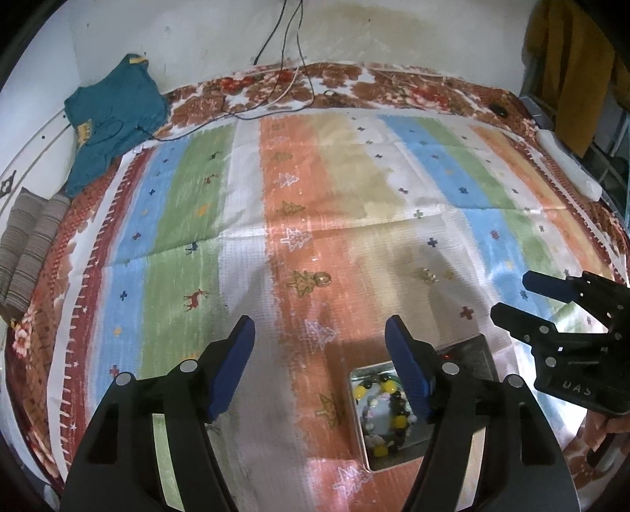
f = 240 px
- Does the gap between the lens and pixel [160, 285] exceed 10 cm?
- Yes
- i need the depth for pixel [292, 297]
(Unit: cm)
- 27.7 cm
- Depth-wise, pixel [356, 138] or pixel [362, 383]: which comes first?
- Pixel [362, 383]
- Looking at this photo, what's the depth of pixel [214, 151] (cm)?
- 45.3 cm
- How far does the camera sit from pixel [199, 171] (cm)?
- 41.6 cm
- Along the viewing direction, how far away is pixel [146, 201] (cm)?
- 37.4 cm
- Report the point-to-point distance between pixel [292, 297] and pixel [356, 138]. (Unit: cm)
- 39.0 cm
